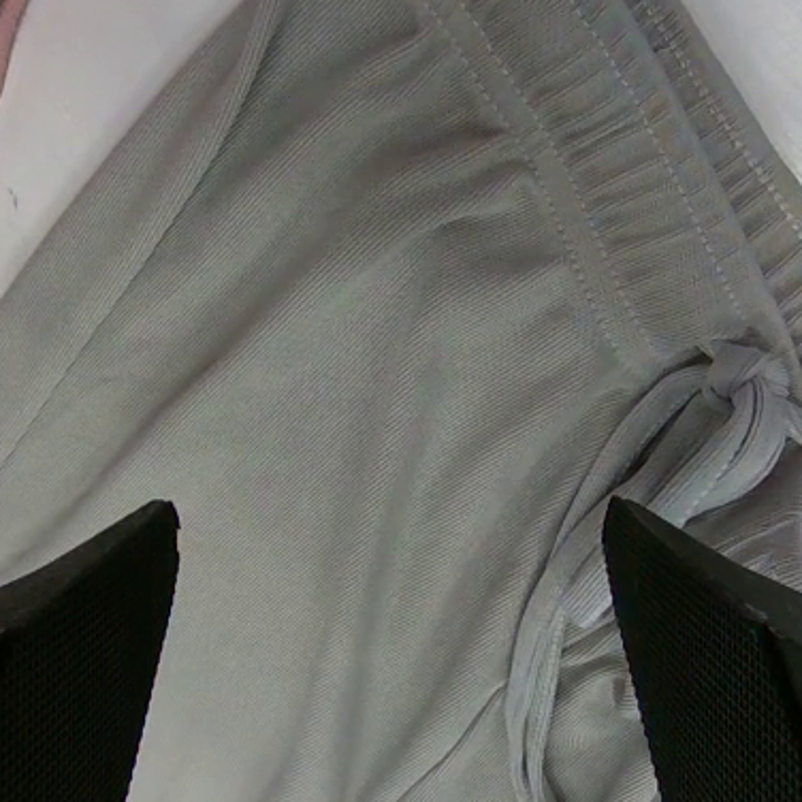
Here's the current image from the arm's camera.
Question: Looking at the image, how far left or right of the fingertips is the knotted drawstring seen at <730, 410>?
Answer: 7.3 cm right

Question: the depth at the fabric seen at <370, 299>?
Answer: 20.5 cm

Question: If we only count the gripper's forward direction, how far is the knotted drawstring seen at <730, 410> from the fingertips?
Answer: 3.3 cm

